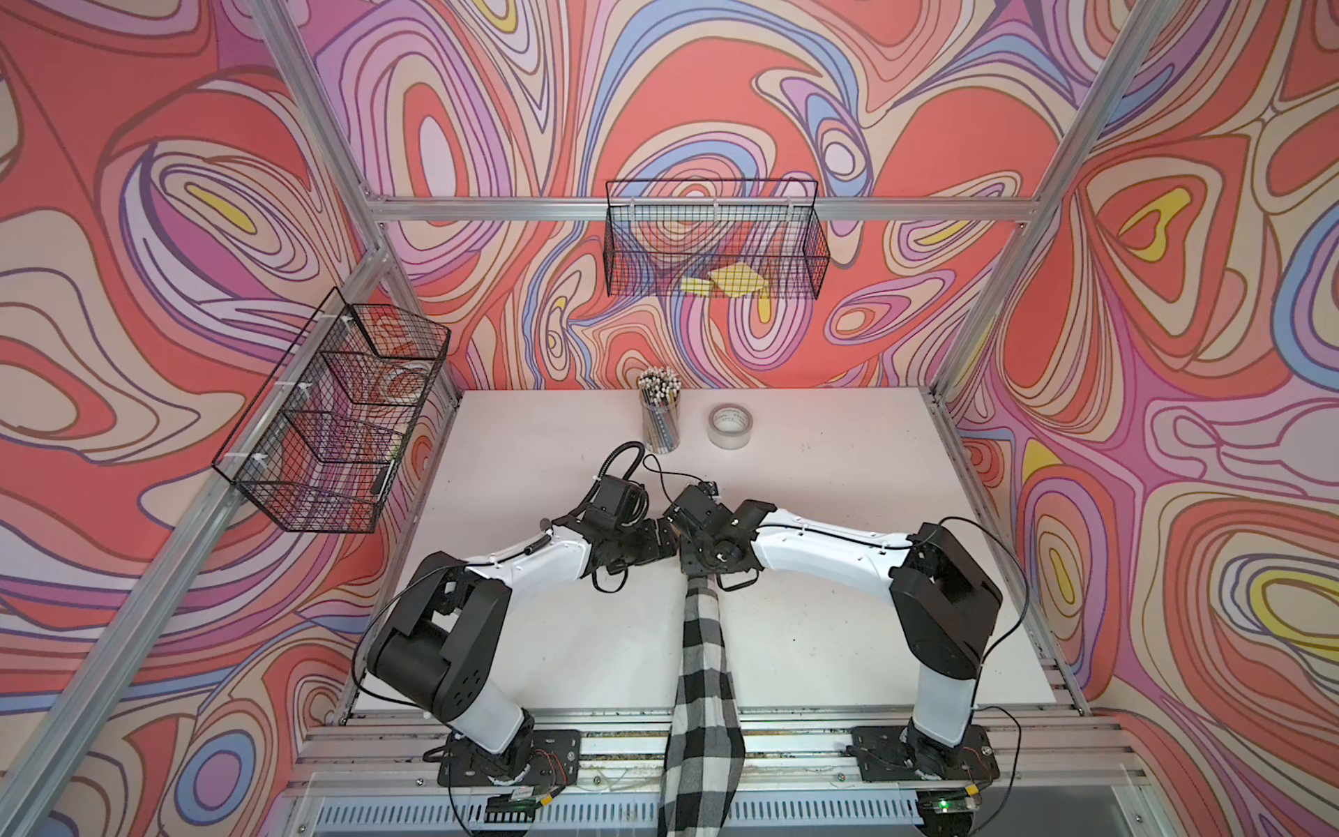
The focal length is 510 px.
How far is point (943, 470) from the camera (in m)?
1.101
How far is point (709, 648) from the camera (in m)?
0.800
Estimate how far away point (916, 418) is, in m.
1.204
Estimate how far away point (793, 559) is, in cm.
58.7
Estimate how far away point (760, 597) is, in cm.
90.8
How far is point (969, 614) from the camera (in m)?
0.497
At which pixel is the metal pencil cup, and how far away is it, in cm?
(659, 386), 98.5 cm
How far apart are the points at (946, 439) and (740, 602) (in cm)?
63.8
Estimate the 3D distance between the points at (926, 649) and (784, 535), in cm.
17.9
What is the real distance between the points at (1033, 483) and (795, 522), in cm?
63.5
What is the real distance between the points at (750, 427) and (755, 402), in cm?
13.9
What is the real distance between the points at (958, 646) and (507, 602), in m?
0.417
